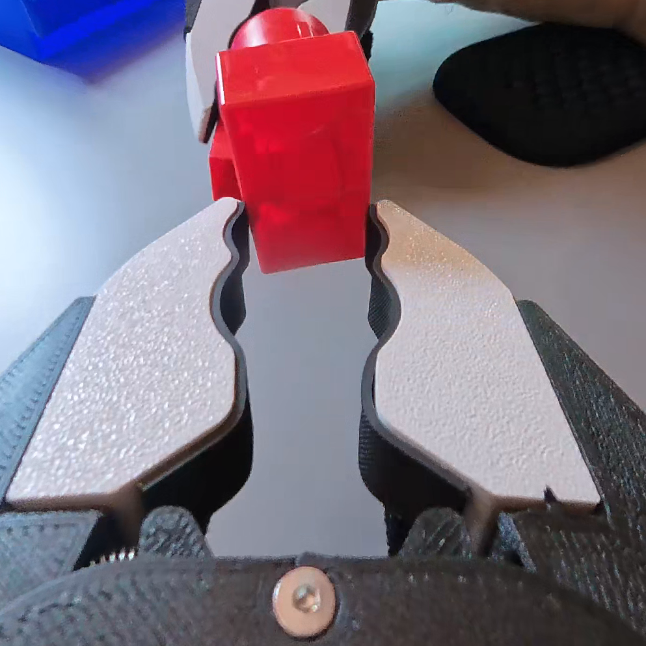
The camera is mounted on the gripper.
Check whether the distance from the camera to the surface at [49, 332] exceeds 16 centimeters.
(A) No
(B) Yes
(A)
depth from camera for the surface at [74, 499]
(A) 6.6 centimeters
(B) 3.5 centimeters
(A)
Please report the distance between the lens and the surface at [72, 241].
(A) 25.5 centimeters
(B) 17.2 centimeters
(A)
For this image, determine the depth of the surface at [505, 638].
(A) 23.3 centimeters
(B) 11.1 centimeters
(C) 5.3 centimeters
(C)
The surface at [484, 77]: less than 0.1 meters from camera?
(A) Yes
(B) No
(B)
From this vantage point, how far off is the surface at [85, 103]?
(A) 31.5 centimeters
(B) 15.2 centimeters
(A)
